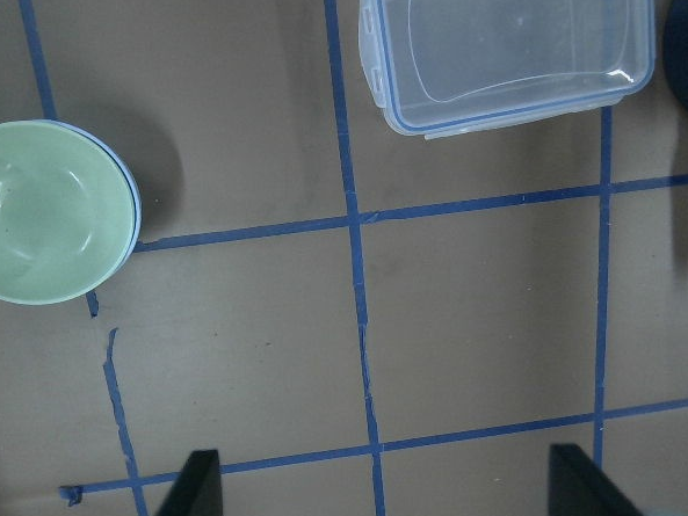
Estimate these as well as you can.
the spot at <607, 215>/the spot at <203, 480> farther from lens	spot at <607, 215>
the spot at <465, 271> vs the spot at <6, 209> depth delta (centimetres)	7.0
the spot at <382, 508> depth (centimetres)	57.9
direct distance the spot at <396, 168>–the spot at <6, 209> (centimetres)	33.3
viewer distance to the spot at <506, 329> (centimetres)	53.6
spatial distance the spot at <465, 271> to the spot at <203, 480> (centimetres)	41.9
